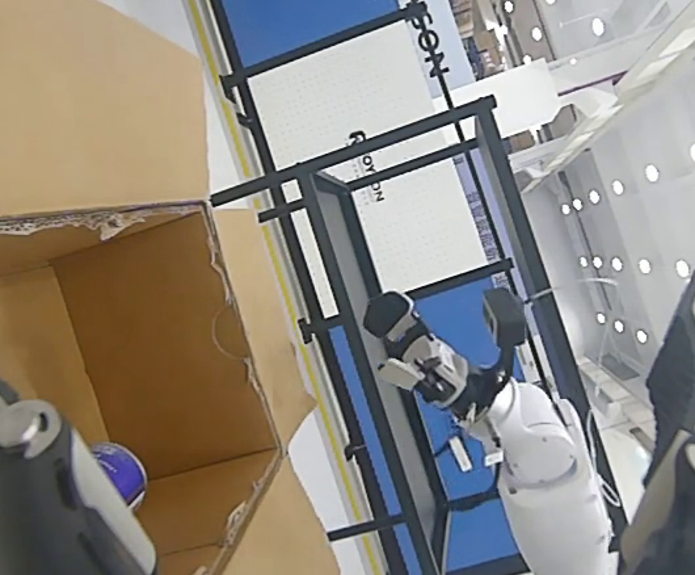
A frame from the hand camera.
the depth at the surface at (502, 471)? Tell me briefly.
From the viewpoint of this photo, the surface at (502, 471) is 71.3 cm away.
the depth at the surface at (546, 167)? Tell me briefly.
From the viewpoint of this photo, the surface at (546, 167) is 587.5 cm away.
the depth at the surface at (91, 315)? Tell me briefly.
From the viewpoint of this photo, the surface at (91, 315) is 56.8 cm away.
